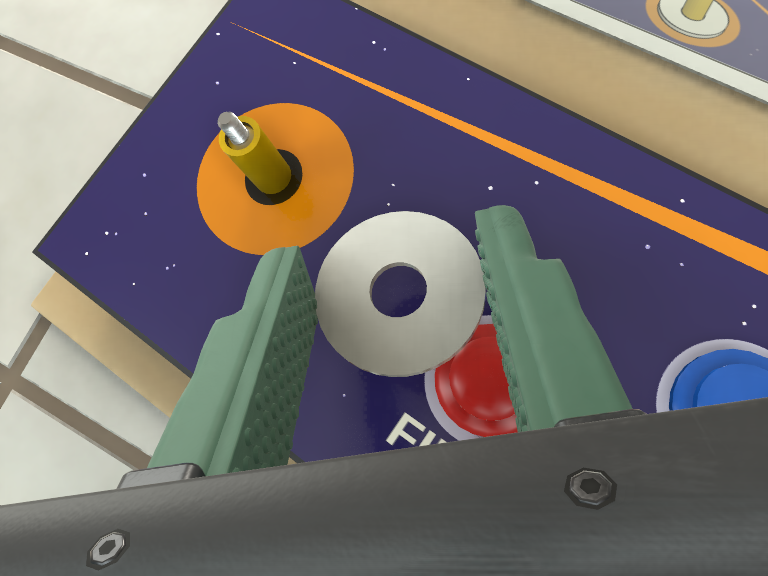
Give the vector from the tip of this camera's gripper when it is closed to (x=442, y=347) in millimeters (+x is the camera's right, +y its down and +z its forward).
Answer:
(12, 21, -8)

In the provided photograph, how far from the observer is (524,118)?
0.207m

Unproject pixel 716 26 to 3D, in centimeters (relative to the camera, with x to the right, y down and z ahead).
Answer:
(13.4, -10.5, 24.0)

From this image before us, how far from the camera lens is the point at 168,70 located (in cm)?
31.9

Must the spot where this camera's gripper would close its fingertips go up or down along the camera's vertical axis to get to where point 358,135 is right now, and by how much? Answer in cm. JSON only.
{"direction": "up", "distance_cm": 4.9}

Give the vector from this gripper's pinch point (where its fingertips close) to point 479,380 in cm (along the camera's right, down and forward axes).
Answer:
(2.6, 3.4, 2.5)

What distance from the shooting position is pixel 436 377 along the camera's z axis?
0.613 feet

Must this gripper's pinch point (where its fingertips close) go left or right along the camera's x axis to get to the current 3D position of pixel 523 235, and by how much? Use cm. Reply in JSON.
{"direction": "right", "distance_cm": 2.8}

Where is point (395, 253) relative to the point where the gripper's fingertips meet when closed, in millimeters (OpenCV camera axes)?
(1, -2, 3)

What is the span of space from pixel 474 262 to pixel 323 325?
0.136ft

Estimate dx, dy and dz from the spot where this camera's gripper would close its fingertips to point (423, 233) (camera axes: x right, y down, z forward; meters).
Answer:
(0.008, -0.007, 0.003)

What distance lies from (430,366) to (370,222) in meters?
0.042

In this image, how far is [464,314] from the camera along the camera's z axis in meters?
0.146

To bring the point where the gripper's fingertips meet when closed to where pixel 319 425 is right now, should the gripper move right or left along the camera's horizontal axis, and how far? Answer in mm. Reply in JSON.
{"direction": "left", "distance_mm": 23}

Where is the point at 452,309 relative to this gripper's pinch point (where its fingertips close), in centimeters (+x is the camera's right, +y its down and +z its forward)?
(1.5, 1.2, -0.5)

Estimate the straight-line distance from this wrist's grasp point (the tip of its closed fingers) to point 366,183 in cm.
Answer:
6.7

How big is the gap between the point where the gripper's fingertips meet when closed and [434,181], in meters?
0.064

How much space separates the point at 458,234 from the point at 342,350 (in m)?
0.042

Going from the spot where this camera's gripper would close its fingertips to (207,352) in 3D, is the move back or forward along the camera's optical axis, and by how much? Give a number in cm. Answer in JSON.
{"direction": "back", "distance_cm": 3.7}

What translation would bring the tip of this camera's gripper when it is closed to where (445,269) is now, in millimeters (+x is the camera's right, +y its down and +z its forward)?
(13, 2, -1)
